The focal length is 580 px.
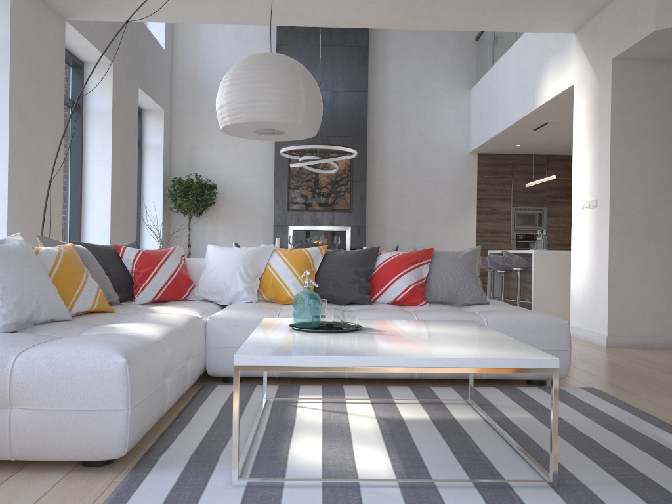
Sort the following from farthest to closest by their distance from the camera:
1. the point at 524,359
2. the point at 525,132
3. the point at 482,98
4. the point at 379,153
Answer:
the point at 379,153
the point at 482,98
the point at 525,132
the point at 524,359

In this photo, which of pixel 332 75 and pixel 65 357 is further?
pixel 332 75

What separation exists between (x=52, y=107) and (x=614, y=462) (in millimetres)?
5327

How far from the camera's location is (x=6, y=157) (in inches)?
183

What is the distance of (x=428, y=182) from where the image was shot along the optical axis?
982 centimetres

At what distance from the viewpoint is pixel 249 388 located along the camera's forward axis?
328cm

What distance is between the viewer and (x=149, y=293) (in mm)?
3856

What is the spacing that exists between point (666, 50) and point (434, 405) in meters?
3.79

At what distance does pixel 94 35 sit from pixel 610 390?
607 cm

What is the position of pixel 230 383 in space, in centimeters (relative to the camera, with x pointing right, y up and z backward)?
(-63, -78, -346)

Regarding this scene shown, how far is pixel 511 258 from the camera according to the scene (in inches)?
276

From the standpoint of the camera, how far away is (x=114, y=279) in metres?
3.88

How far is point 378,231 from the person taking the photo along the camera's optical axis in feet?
32.1

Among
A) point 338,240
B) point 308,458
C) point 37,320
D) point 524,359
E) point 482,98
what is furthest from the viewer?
point 482,98

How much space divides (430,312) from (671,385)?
1561 mm

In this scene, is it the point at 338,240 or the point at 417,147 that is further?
the point at 417,147

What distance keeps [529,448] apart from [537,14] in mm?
4345

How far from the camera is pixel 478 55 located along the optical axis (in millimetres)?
9697

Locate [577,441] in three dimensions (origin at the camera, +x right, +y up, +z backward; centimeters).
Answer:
(101, -80, -245)

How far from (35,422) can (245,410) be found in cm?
103

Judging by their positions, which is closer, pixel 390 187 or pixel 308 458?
pixel 308 458

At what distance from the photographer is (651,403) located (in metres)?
3.13

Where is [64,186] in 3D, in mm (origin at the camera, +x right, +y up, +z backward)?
(-3144, 764, -6744)
